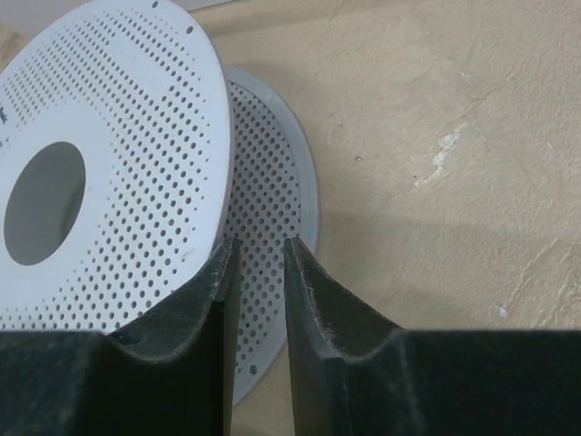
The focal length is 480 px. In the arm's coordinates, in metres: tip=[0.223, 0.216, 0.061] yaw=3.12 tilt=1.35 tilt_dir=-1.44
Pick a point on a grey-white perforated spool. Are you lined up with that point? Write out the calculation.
Grey-white perforated spool: at (275, 188)
Spot straight below the gripper: (335, 282)
Gap right in the picture ~ -0.023 m
Gap up in the picture ~ 0.045 m
Picture right, in the arm's axes = (cos(yaw), sin(yaw)) = (cos(3.12), sin(3.12)) = (-1.000, 0.022)
Picture up, in the arm's axes = (-sin(yaw), cos(yaw)) = (-0.022, -1.000)
Move = gap right * picture right + gap up * picture up = -0.023 * (-1.000, 0.022) + 0.045 * (-0.022, -1.000) = (0.022, -0.046) m
New position = tip + move = (0.223, 0.216) + (0.022, -0.046) = (0.245, 0.170) m
Distance to move = sqrt(0.022**2 + (-0.046)**2) = 0.051 m
Lined up (within 0.02 m)? 0.051 >= 0.02, so no
